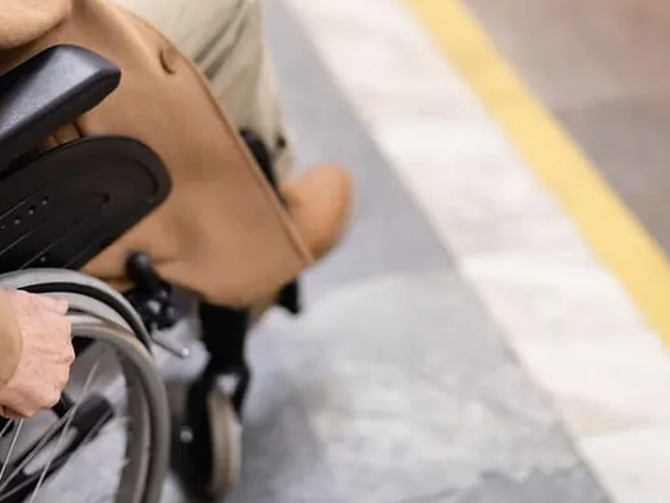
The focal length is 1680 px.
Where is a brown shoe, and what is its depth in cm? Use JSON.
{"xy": [320, 206], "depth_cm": 239.0}
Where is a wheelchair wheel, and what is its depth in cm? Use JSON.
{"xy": [209, 445], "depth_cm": 229.9}
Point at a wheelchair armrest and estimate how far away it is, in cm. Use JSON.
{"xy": [4, 121], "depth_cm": 168.6}
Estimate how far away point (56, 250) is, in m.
1.874
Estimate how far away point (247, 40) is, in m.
2.151
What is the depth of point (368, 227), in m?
2.766
